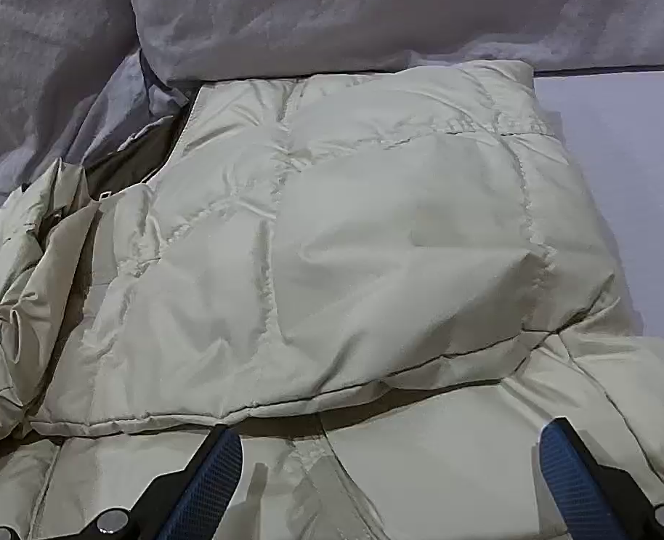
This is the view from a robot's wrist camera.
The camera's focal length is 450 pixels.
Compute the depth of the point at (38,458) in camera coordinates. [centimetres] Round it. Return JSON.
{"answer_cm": 18}

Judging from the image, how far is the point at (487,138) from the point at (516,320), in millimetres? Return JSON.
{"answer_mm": 71}

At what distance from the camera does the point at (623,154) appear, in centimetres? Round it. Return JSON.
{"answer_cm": 22}

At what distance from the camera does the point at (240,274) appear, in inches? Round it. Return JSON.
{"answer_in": 6}

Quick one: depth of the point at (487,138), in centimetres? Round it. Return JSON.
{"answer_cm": 16}

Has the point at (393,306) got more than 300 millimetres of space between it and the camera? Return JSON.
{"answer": false}

